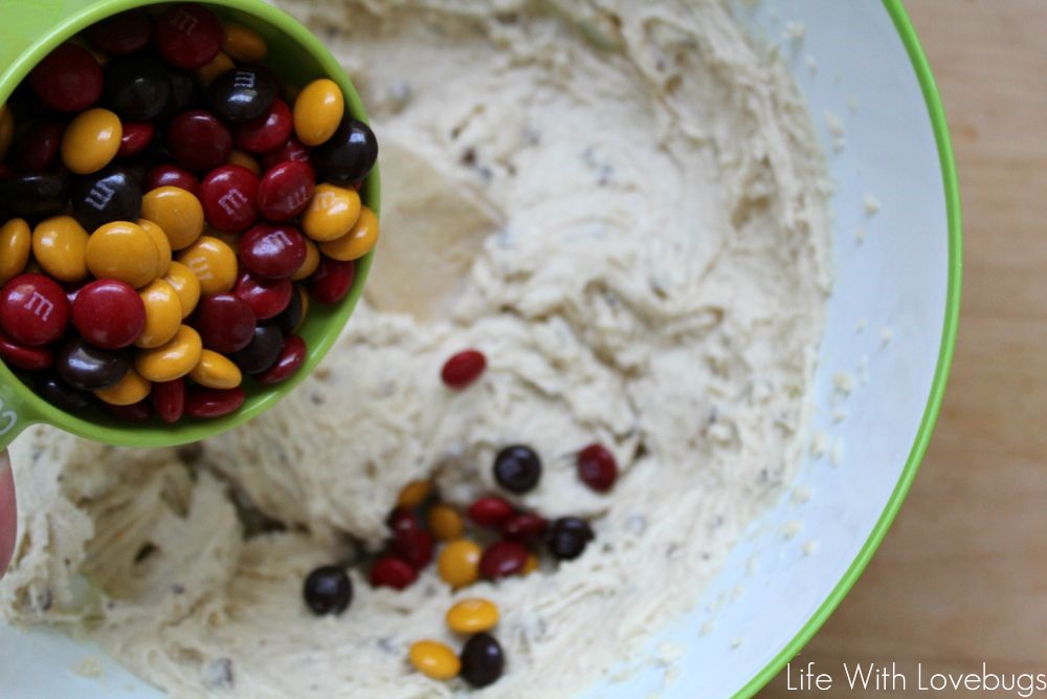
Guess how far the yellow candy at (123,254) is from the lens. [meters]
That's 0.25 m.
